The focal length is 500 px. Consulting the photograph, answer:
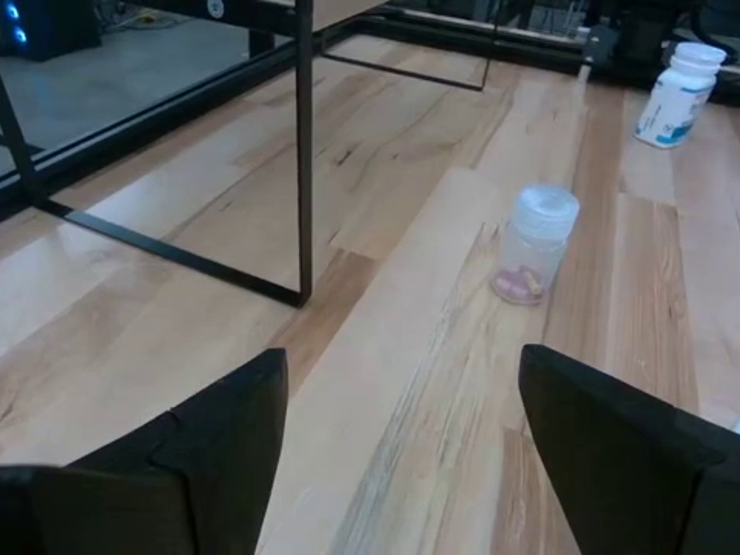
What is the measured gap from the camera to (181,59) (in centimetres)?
304.1

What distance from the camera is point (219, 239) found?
31.3 cm

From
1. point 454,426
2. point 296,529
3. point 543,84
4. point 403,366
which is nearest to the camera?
point 296,529

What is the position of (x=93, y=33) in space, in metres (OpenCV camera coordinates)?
(-1.756, -1.549, 3.110)

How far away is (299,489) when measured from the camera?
0.19 m

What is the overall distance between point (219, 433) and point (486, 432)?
6.93 inches

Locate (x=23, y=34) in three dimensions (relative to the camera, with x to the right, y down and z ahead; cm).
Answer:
(-196.2, -137.6, 276.5)

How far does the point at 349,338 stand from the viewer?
0.26 metres

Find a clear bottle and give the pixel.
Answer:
[537, 244]

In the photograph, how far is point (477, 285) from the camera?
0.30 metres

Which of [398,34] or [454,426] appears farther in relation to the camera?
[398,34]

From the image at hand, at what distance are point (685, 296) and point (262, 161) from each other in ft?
1.02

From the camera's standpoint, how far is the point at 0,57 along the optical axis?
2.85 meters

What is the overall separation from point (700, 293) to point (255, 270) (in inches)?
10.81

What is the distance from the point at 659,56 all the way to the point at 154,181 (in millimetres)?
595

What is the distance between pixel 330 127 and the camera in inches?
18.07

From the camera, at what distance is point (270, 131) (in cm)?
44.0

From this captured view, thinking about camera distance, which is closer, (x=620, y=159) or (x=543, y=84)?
(x=620, y=159)
